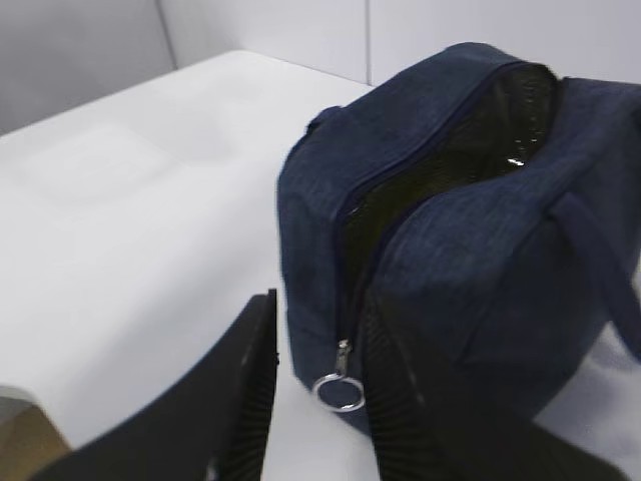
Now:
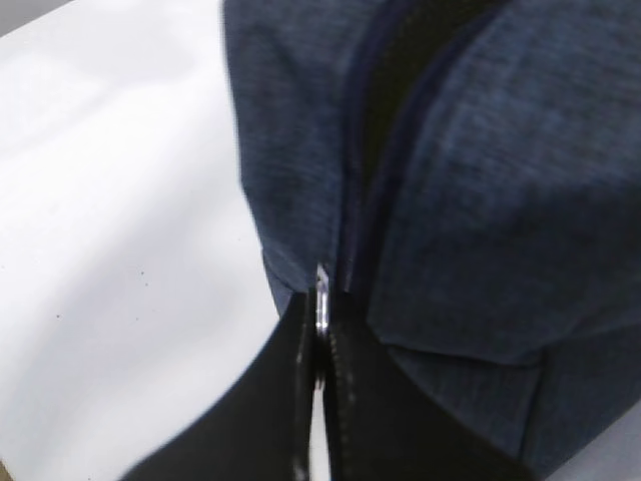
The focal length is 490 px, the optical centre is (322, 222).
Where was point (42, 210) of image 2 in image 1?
[97, 263]
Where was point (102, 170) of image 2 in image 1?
[147, 236]
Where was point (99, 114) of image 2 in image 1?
[144, 190]
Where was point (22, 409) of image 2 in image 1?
[83, 413]
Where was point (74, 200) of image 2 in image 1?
[124, 257]
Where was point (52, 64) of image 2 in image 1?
[103, 143]
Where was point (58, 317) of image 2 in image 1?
[112, 347]
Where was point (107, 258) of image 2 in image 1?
[151, 305]
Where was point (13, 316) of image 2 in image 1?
[74, 343]
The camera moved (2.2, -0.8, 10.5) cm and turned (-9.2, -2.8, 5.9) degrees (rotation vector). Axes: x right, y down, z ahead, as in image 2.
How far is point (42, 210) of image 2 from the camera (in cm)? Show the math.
Match in image 1: (97, 263)
Lens distortion: small
Without the rotation = (97, 263) rotated by (9.2, 2.8, -5.9) degrees = (127, 205)
Shift in x = 127 − 42 = 85 px
Pixels from centre = 127 − 322 = -195 px
Depth = (focal length × move right − pixels from centre × move ahead) ÷ shift = (490 × 2.2 − (-195) × 10.5) ÷ 85 = (1078 − (-2047.5)) ÷ 85 = 3125.5 ÷ 85 = 36.8 cm
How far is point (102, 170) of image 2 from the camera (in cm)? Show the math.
Match in image 1: (147, 236)
Lens distortion: small
Without the rotation = (147, 236) rotated by (9.2, 2.8, -5.9) degrees = (171, 174)
Shift in x = 171 − 102 = 69 px
Pixels from centre = 171 − 322 = -151 px
Depth = (focal length × move right − pixels from centre × move ahead) ÷ shift = (490 × 2.2 − (-151) × 10.5) ÷ 69 = (1078 − (-1585.5)) ÷ 69 = 2663.5 ÷ 69 = 38.6 cm
